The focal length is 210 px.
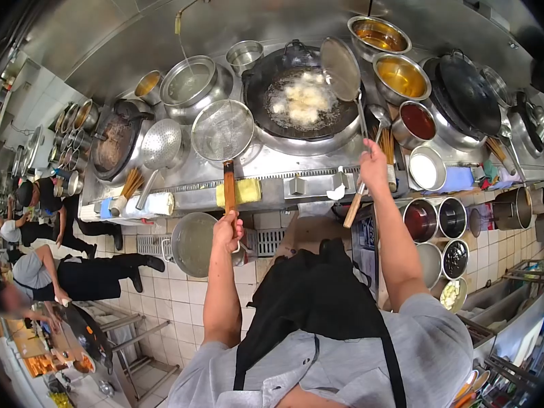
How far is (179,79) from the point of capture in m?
0.819

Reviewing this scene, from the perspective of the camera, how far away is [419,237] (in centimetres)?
59.6

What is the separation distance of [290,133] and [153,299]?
178.7cm

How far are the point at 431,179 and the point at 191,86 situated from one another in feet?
3.543

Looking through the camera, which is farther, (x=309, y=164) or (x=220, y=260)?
(x=309, y=164)

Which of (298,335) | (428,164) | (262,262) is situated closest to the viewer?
(298,335)

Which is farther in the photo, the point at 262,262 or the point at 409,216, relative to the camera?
the point at 262,262

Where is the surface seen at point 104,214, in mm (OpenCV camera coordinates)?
(-871, 56, 834)

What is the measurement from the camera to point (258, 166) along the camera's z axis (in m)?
0.868

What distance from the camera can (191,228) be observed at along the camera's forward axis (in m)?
0.991

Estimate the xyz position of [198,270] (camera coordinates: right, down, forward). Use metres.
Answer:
(-0.356, 0.326, 0.939)

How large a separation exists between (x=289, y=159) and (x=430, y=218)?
609 millimetres

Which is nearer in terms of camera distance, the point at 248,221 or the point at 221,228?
the point at 221,228

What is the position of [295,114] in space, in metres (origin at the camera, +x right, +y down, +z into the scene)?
(0.088, -0.331, 0.717)

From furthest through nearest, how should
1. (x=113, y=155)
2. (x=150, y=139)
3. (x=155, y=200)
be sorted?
1. (x=113, y=155)
2. (x=150, y=139)
3. (x=155, y=200)

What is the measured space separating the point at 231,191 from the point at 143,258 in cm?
141.6

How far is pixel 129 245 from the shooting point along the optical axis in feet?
5.455

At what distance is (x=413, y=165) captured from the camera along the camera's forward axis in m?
0.604

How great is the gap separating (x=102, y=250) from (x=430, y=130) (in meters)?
2.704

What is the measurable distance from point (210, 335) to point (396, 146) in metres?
0.902

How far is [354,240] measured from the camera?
1.183m

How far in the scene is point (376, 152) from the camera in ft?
1.476

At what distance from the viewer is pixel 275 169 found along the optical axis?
0.850 metres
